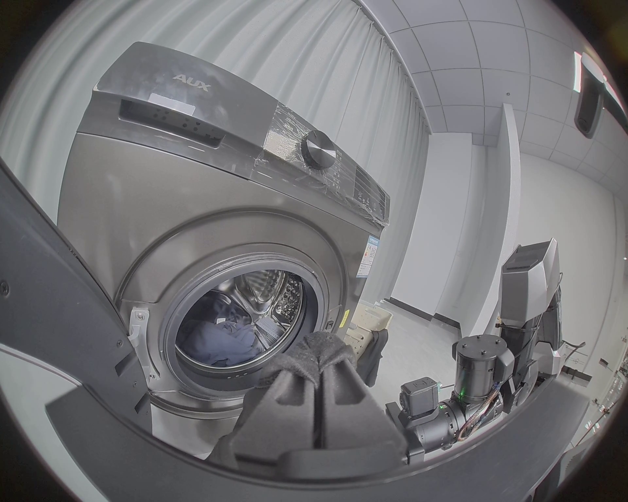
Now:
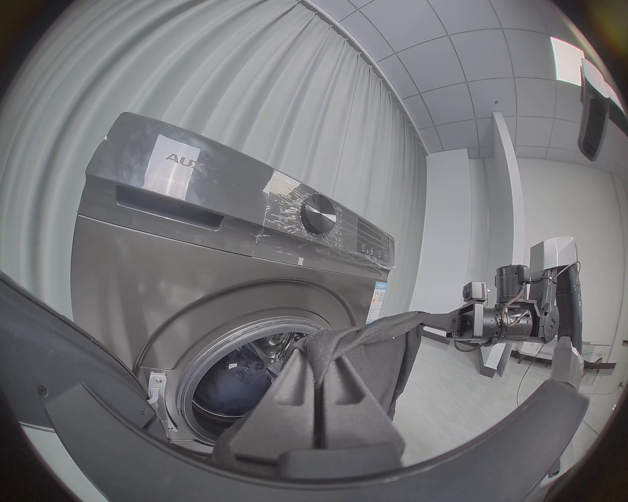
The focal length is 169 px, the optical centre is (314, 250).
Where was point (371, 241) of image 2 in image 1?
[367, 192]
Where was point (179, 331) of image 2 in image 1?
[166, 257]
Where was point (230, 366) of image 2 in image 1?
[218, 320]
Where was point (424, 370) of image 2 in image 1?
[405, 341]
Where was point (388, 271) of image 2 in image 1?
[381, 227]
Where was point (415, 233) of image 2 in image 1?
[409, 209]
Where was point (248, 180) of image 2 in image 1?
[252, 105]
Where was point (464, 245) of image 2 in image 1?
[456, 227]
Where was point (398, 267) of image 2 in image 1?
[390, 235]
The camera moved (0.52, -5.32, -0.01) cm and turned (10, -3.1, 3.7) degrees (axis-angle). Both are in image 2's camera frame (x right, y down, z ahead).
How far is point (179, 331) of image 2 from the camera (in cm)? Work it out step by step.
In image 1: (166, 257)
Lens distortion: too large to triangulate
Depth ≈ 15.9 cm
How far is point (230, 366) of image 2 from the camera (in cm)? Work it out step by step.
In image 1: (218, 320)
Lens distortion: too large to triangulate
Depth ≈ 49.4 cm
